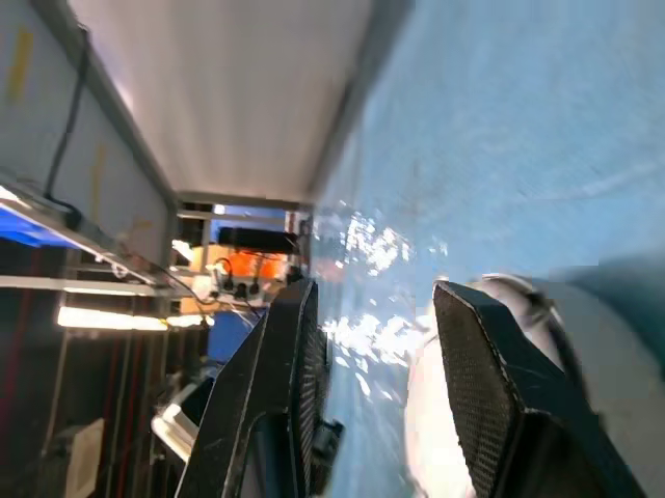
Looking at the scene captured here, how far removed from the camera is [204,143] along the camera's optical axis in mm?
962

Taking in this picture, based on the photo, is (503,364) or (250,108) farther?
(250,108)

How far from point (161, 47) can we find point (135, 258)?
18.00 inches

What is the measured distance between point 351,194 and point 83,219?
412mm

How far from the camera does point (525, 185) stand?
0.184 metres

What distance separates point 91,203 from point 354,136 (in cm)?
47.4

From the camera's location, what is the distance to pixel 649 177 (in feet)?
0.405

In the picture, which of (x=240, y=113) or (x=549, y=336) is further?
(x=240, y=113)

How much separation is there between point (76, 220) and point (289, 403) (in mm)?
648

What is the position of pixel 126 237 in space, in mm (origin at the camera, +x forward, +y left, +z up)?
(887, 433, 35)

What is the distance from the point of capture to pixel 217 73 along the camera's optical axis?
0.739 m

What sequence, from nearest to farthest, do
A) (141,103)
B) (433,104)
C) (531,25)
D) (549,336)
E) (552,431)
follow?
(552,431)
(549,336)
(531,25)
(433,104)
(141,103)

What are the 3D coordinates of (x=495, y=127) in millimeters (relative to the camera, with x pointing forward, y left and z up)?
(213, -88, 66)

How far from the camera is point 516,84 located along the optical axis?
196 millimetres

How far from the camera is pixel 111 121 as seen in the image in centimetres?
77.9

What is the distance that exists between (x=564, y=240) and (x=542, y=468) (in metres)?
0.118

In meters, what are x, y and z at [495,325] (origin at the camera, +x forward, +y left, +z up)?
(0.074, -0.031, -0.013)

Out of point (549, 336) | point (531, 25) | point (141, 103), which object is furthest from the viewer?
point (141, 103)

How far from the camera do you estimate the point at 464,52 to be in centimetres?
25.5

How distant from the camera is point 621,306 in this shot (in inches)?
5.08

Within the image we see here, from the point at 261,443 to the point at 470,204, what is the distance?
204mm

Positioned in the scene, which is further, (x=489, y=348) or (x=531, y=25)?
(x=531, y=25)

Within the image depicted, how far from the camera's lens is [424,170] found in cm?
30.6
